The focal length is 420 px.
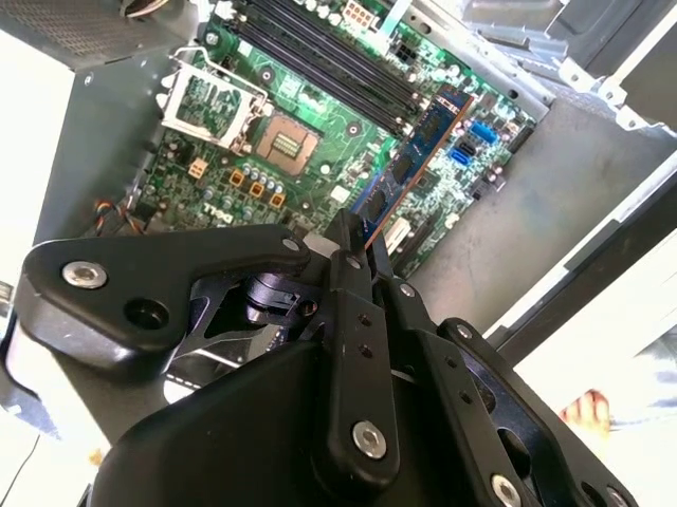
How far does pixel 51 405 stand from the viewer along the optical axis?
0.067 metres

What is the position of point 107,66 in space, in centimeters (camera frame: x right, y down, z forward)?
(-10.9, -8.9, 19.6)

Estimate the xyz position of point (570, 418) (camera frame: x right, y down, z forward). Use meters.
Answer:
(0.413, 0.295, 0.734)

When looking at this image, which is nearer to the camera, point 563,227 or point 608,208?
point 608,208

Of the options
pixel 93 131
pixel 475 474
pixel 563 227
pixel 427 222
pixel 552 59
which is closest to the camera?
pixel 475 474

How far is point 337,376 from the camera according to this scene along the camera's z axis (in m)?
0.073

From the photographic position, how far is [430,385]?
84 millimetres

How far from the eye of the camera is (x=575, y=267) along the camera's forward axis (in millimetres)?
208

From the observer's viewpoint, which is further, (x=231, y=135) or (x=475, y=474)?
(x=231, y=135)

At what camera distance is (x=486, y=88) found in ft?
1.019

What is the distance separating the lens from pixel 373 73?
0.981 ft

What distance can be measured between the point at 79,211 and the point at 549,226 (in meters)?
0.297

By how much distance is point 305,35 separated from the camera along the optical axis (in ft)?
0.941

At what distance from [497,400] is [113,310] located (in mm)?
87

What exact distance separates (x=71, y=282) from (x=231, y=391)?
0.031 meters

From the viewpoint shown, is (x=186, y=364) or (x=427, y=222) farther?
(x=427, y=222)

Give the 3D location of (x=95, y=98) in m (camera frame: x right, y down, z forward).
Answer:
(-0.117, -0.075, 0.200)

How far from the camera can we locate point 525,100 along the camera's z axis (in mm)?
321

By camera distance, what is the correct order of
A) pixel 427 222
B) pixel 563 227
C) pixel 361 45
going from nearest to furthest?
1. pixel 563 227
2. pixel 361 45
3. pixel 427 222

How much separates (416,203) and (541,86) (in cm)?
12.9

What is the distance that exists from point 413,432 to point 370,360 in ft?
0.049

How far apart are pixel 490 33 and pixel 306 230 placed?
0.204 meters

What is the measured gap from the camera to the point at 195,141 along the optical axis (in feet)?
1.077
